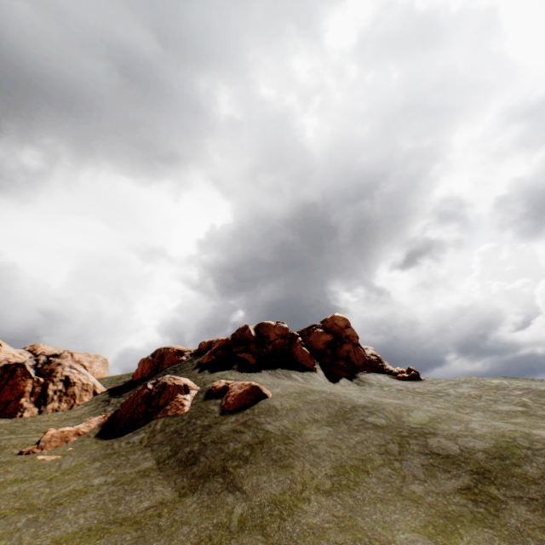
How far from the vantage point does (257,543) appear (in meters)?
7.58

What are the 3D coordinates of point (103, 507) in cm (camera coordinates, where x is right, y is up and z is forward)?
(-624, -866, 1006)

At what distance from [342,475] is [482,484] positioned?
4988 mm

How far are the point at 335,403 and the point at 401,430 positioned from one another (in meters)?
4.05

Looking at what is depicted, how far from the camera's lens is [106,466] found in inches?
523

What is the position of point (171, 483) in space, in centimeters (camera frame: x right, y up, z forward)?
(-411, -859, 1111)

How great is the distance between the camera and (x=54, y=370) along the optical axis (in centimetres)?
2755

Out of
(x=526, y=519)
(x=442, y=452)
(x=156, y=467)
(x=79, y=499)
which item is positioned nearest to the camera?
(x=526, y=519)

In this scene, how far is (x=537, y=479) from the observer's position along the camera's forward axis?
32.2 feet

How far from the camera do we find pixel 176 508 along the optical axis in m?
9.52

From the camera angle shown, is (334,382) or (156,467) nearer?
(156,467)

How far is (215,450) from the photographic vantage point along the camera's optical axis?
12.6 metres

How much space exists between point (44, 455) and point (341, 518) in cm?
1680

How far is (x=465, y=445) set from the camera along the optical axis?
39.7 ft

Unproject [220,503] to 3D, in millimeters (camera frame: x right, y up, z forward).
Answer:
(-1767, -7928, 9344)

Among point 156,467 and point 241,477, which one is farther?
point 156,467

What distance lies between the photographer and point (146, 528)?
8773 millimetres

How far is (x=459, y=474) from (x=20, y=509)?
16636mm

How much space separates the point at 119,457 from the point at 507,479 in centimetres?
1708

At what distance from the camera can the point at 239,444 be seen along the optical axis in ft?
41.3

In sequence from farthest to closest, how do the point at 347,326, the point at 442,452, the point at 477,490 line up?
the point at 347,326 → the point at 442,452 → the point at 477,490

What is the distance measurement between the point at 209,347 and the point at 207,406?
15.1 meters

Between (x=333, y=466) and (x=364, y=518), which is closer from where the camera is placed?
(x=364, y=518)
